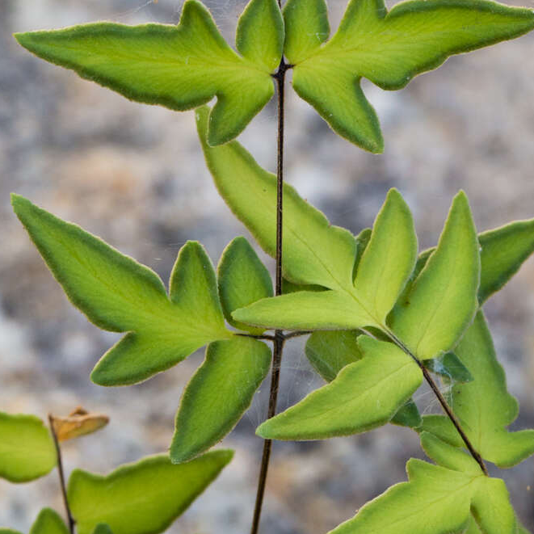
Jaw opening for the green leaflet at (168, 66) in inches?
Approximately 0.5 inches.
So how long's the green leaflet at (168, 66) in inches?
It's 1.2 inches long.
